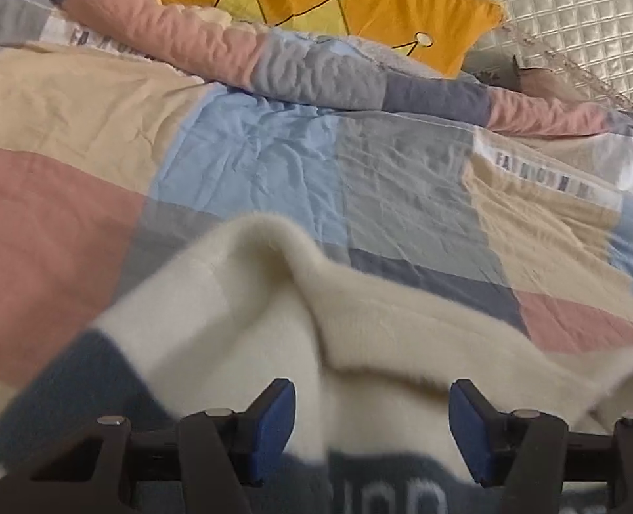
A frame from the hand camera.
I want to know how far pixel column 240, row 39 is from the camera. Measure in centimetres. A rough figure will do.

Roughly 46 centimetres

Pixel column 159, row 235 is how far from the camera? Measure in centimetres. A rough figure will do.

Roughly 29 centimetres

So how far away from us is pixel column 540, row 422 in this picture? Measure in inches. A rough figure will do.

Roughly 4 inches

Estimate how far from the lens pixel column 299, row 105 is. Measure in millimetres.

Roughly 472 millimetres

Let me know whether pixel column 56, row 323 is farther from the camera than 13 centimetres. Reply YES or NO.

YES

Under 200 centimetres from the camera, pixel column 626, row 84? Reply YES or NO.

YES

